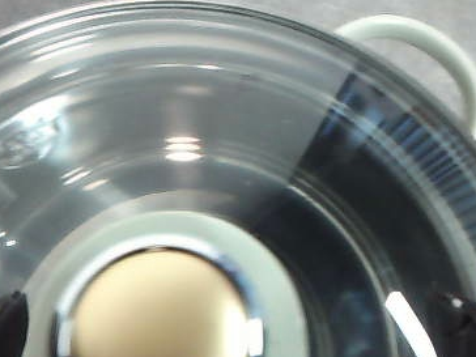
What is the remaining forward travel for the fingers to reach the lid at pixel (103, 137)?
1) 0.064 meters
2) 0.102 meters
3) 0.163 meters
2

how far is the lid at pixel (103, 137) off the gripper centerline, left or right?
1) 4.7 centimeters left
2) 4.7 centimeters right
1

